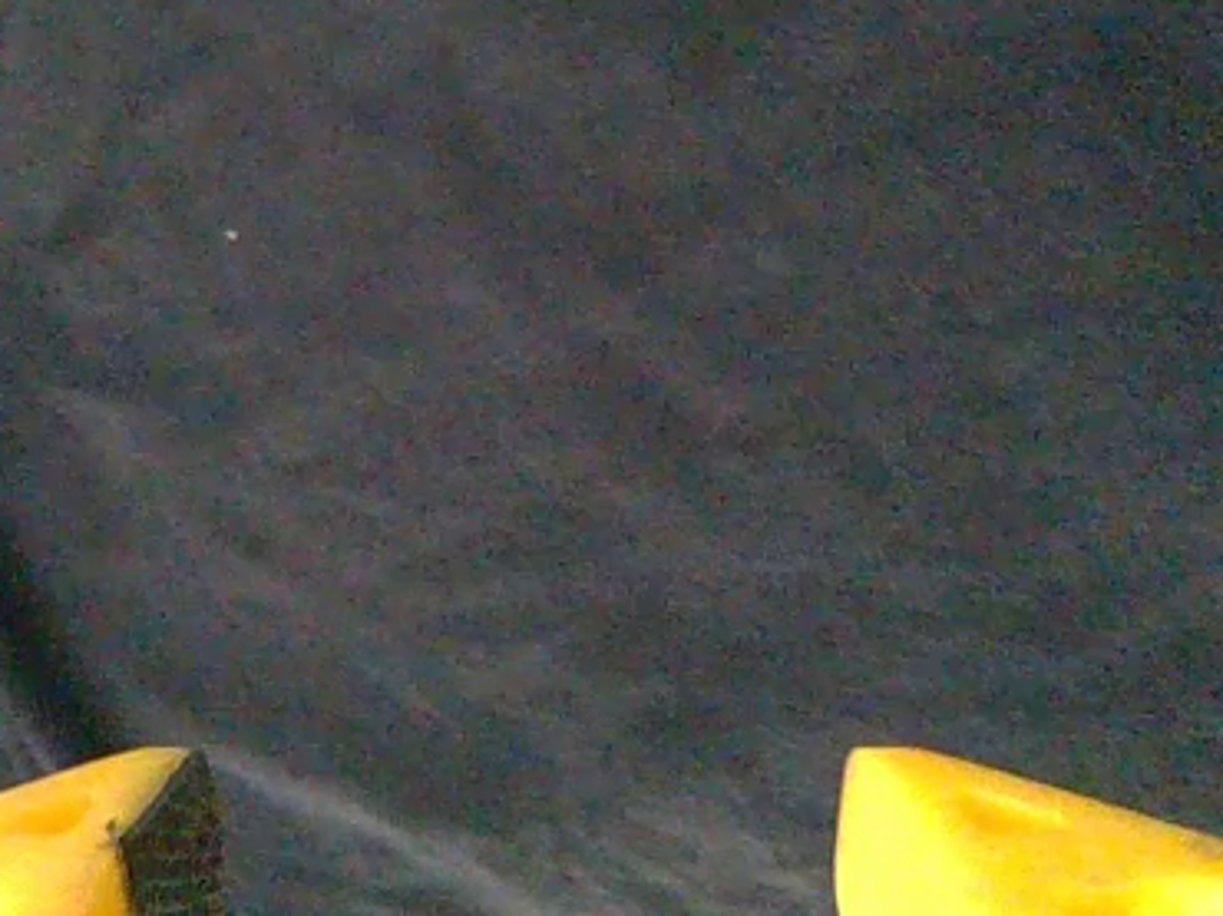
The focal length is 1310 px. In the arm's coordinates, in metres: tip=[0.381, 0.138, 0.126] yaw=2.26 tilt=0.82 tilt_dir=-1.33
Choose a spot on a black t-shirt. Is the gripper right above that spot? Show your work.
Black t-shirt: pixel (566, 176)
Going straight down, the gripper lands at: (1105, 507)
Offset right in the picture ~ -0.094 m
Offset up in the picture ~ 0.043 m
Picture right, in the arm's axes = (cos(yaw), sin(yaw)) = (cos(2.26), sin(2.26)) = (-0.636, 0.772)
Picture up, in the arm's axes = (-sin(yaw), cos(yaw)) = (-0.772, -0.636)
Move = offset right * picture right + offset up * picture up = -0.094 * (-0.636, 0.772) + 0.043 * (-0.772, -0.636) = (0.027, -0.100) m
Goal = tip + move = (0.381, 0.138) + (0.027, -0.100) = (0.408, 0.038) m
Distance to move = sqrt(0.027**2 + (-0.100)**2) = 0.104 m
Lined up (within 0.02 m)? 0.104 >= 0.02, so no
